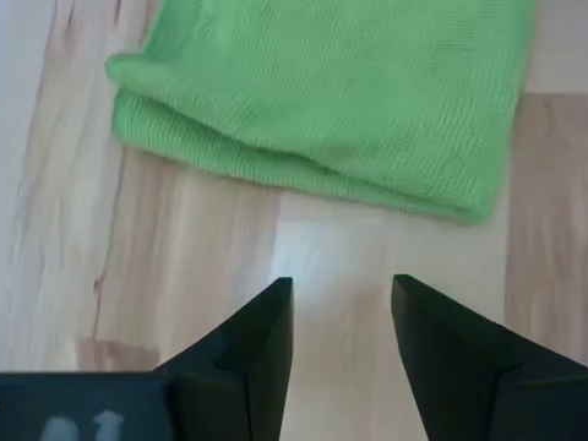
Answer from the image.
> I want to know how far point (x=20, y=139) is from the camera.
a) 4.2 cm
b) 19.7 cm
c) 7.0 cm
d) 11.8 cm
b
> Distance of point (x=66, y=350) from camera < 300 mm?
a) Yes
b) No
a
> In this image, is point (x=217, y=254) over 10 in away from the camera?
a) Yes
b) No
b
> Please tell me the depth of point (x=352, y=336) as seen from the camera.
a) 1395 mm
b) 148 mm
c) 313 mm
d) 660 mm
b
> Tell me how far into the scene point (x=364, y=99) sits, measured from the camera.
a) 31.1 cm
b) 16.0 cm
b
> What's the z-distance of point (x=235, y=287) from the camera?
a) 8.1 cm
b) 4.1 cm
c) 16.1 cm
c
